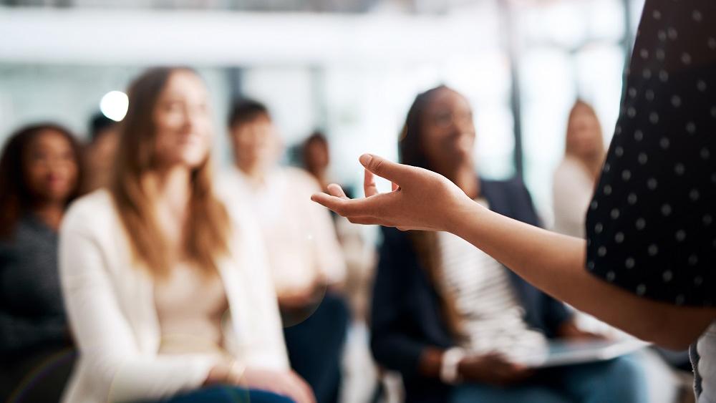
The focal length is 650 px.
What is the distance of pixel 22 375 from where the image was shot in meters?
1.78

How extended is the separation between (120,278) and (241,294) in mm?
285

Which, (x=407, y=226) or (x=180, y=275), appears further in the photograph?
(x=180, y=275)

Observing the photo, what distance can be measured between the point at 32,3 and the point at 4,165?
4.19 meters

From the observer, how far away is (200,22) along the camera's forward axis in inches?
253

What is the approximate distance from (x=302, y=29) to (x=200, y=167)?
17.8 ft

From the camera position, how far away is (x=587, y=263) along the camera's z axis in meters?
0.57

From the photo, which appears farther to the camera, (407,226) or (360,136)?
(360,136)

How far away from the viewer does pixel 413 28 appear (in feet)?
21.8

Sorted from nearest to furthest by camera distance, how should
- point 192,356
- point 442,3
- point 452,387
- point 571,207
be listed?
point 192,356 → point 452,387 → point 571,207 → point 442,3

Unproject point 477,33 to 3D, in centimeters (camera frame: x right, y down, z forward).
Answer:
(110, -155, 600)

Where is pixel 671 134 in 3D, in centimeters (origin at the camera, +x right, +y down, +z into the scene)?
(26, -6, 54)

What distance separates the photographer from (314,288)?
2418mm

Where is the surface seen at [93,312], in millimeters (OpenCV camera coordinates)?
(-561, 235, 1380)

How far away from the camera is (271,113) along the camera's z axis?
2953mm

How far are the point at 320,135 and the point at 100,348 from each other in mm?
3284

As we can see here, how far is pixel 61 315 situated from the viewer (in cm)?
197

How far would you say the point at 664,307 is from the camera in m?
0.53

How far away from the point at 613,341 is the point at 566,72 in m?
4.50

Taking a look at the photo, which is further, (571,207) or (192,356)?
(571,207)

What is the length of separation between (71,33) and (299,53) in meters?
2.18

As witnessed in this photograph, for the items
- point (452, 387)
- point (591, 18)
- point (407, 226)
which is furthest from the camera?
point (591, 18)

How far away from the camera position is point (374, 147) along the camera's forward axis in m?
1.70
